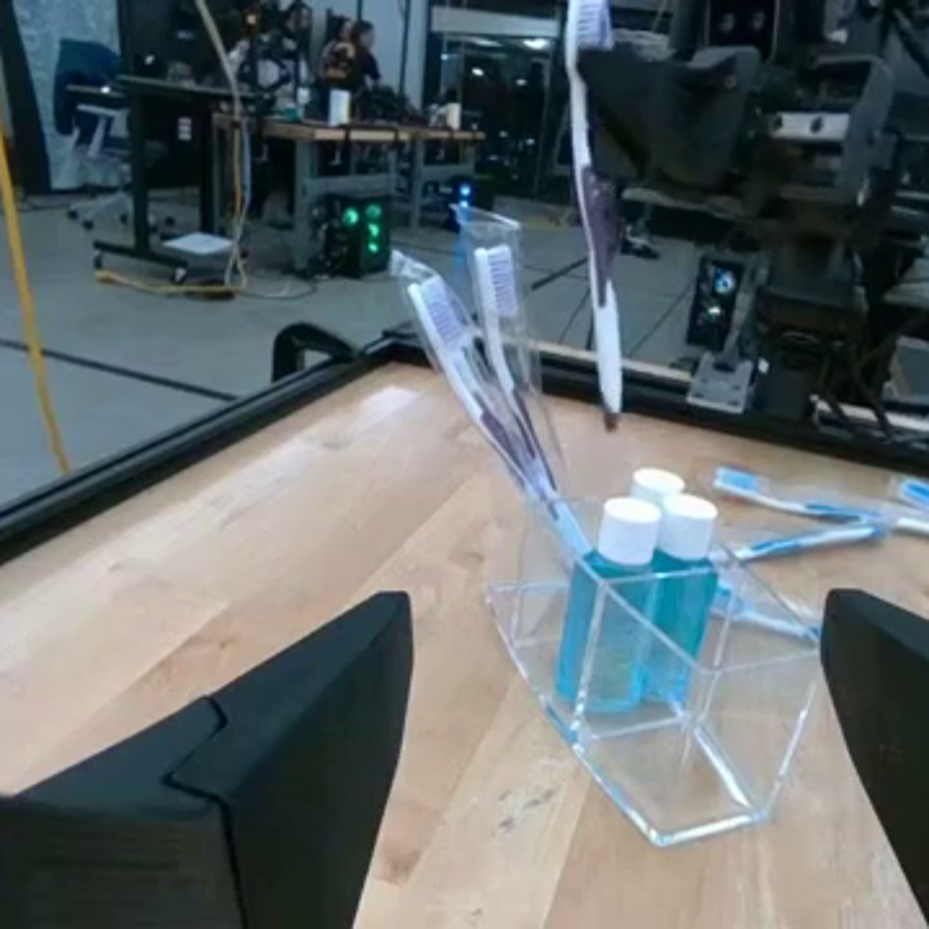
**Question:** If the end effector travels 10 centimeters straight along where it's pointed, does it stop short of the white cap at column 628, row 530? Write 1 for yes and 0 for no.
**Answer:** 1

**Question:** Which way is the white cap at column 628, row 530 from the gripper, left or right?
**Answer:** right

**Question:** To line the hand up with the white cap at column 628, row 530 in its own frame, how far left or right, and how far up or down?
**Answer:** right by 2.6 centimeters, down by 8.1 centimeters

